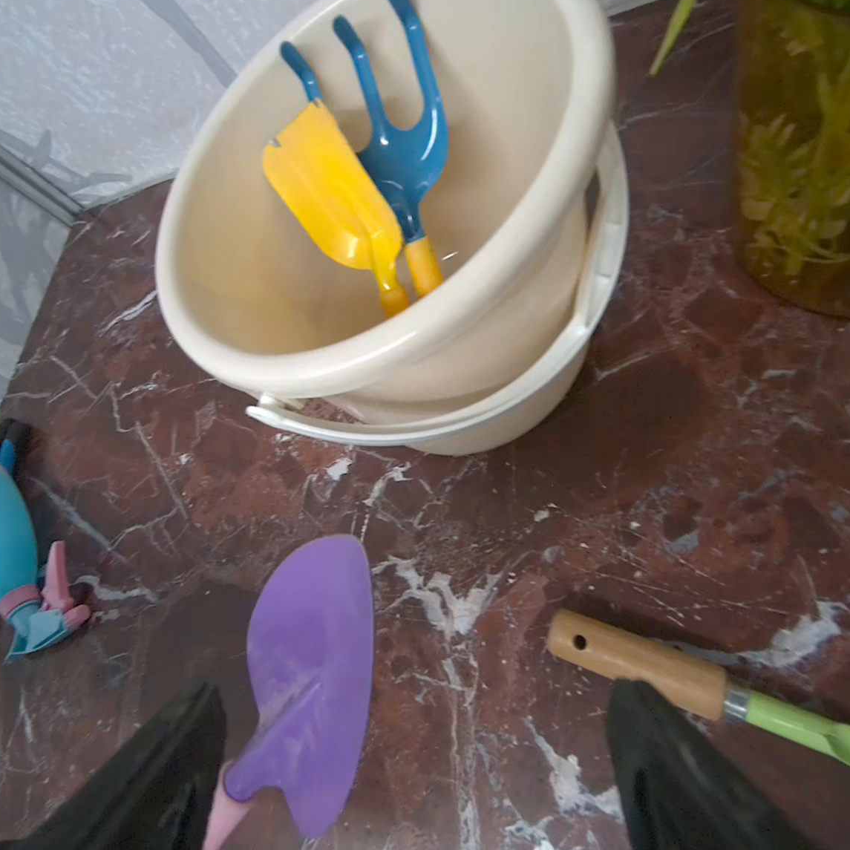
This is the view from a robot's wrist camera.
Is the green rake at (794, 721) further left than the gripper is? (Y/N)
Answer: N
How far ahead along the tool axis is the blue fork at (401, 144) from the TCP (mm)?
Answer: It's 252mm.
how far till the fingertips are even with the green rake at (794, 721)
Report lengths in mm.
Answer: Close to 78mm.
L/R offset to the blue fork at (401, 144) from the tips (mm)?
Answer: 9mm to the left, roughly.
